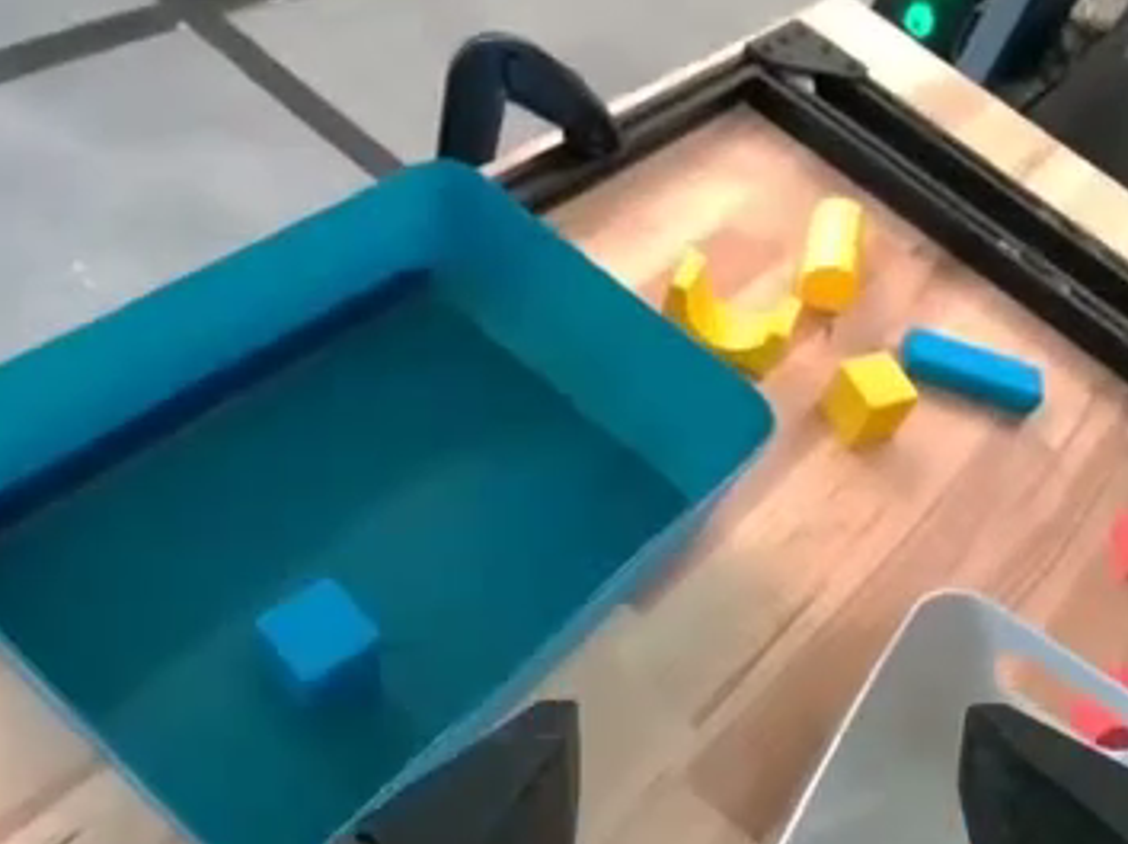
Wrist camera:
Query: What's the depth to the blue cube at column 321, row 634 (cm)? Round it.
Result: It's roughly 34 cm from the lens.
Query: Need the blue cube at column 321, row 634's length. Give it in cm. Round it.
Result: 4 cm.
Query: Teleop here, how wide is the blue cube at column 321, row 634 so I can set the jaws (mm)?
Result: Roughly 30 mm.
